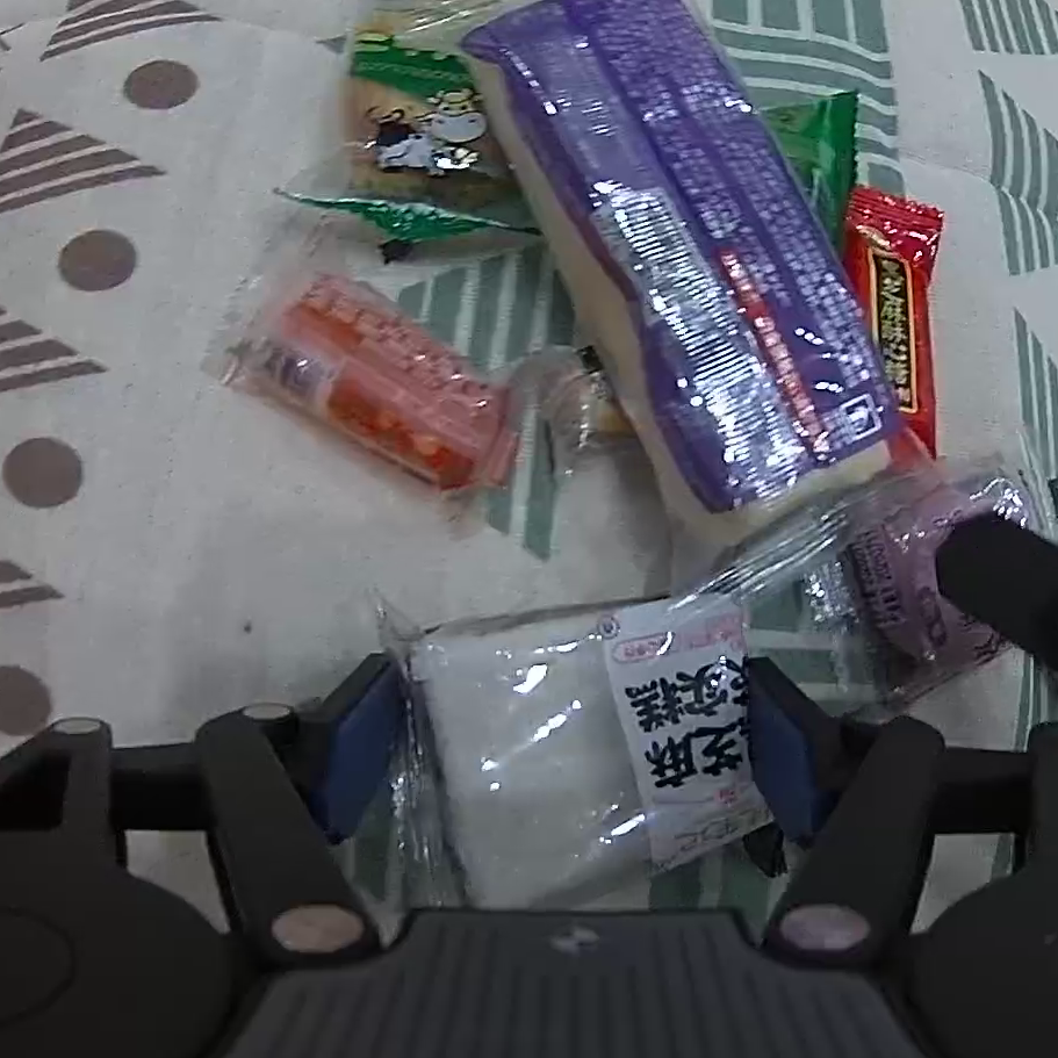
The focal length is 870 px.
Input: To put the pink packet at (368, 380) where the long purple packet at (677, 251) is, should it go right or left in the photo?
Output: right
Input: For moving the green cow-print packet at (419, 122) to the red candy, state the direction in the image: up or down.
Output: down
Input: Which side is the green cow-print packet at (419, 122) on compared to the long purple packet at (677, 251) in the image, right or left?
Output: left
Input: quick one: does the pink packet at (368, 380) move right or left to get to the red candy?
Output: right
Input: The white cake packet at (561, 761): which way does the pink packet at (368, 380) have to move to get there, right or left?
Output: right
